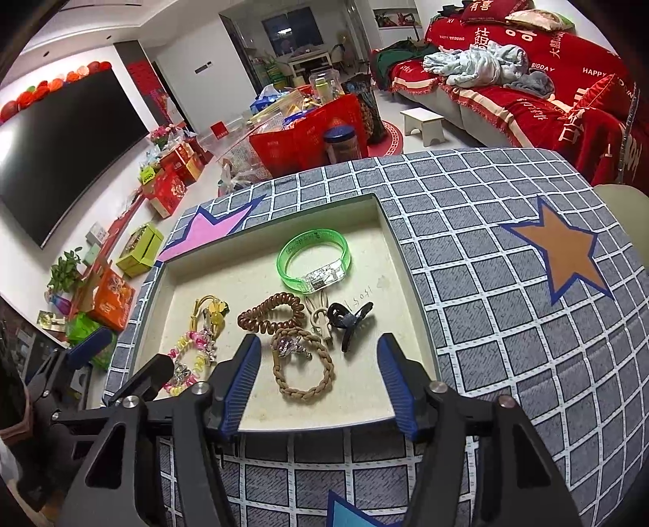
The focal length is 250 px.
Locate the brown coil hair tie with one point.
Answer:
(271, 313)

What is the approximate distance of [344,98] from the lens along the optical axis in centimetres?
57.8

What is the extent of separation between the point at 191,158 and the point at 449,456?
2.779 m

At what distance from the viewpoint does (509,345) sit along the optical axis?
0.147 metres

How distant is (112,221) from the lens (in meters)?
1.594

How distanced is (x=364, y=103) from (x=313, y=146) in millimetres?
278

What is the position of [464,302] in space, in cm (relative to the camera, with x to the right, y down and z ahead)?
(12.3, 2.1, 18.3)

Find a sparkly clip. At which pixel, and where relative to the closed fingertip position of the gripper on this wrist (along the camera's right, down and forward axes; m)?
(289,345), offset (-0.024, 0.018, 0.066)

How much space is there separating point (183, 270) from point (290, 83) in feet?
18.287

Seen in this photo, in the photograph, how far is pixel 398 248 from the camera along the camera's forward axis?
7.84 inches

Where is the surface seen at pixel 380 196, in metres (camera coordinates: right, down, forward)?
(0.079, -0.103, 0.298)

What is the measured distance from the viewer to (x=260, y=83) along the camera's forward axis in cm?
371.1

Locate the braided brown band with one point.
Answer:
(304, 367)

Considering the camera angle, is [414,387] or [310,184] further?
[310,184]

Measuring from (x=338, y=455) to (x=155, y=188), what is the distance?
2258 millimetres

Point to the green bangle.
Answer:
(314, 260)

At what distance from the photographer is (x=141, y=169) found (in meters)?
1.985

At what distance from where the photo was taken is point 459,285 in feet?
0.630

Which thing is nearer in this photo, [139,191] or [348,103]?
[348,103]

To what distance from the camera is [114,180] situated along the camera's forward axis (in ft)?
5.328

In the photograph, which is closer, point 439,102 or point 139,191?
point 439,102
